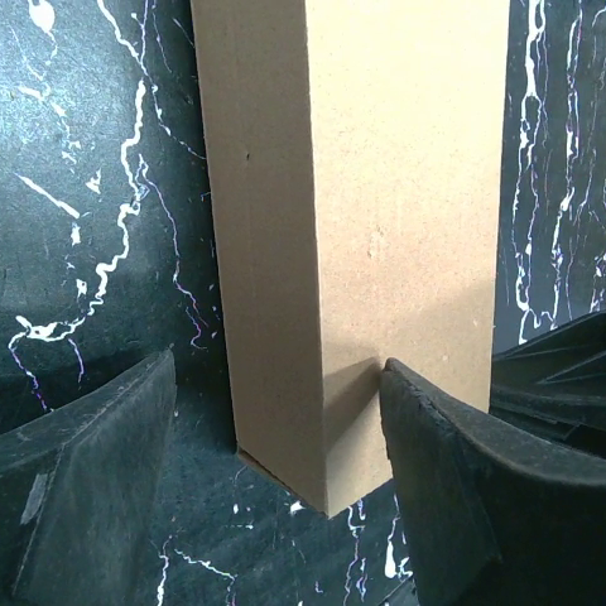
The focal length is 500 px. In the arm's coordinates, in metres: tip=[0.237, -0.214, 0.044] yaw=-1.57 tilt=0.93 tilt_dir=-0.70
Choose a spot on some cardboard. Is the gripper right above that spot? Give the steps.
Cardboard: pixel (352, 114)
Spot straight below the gripper: (273, 369)
Offset right in the image ≈ 0.005 m
Offset up in the image ≈ 0.070 m
Image right, in the arm's axes = (cos(yaw), sin(yaw)) = (cos(-1.57), sin(-1.57)) = (0.001, -1.000)
Image up, in the arm's axes = (-sin(yaw), cos(yaw)) = (1.000, 0.001)
Move = offset right * image right + offset up * image up = 0.005 * (0.001, -1.000) + 0.070 * (1.000, 0.001) = (0.070, -0.005) m
Target = tip + move = (0.237, -0.214) + (0.070, -0.005) = (0.307, -0.219) m
Length of the move = sqrt(0.070^2 + (-0.005)^2) = 0.070 m
Lined up (within 0.02 m)? 0.070 >= 0.02, so no
